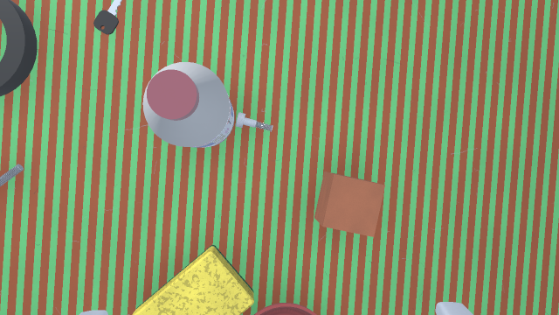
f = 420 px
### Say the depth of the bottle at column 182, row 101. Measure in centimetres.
25.5 centimetres

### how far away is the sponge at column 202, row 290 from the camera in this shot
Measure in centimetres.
41.9 centimetres

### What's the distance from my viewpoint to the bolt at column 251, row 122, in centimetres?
44.1 centimetres

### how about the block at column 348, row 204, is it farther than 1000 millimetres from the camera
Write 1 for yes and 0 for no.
0

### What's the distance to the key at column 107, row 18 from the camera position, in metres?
0.436 metres

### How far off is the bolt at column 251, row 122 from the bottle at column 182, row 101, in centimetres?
18.8 centimetres

